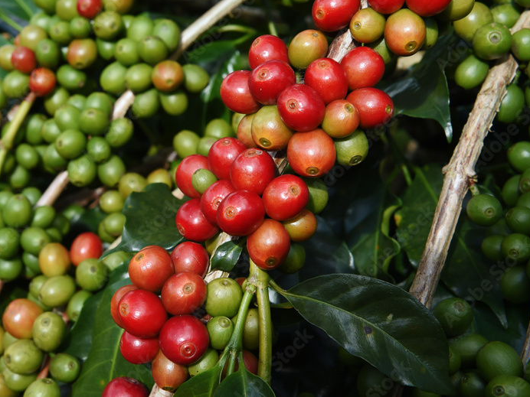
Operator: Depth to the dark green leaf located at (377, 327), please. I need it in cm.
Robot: 18.5
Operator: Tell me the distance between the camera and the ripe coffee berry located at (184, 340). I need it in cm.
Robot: 17.7
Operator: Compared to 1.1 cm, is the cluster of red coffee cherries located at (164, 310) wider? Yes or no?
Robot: Yes
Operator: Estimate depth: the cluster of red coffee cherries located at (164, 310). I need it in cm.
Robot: 18.8
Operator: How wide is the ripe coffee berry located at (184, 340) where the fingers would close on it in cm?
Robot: 1.4
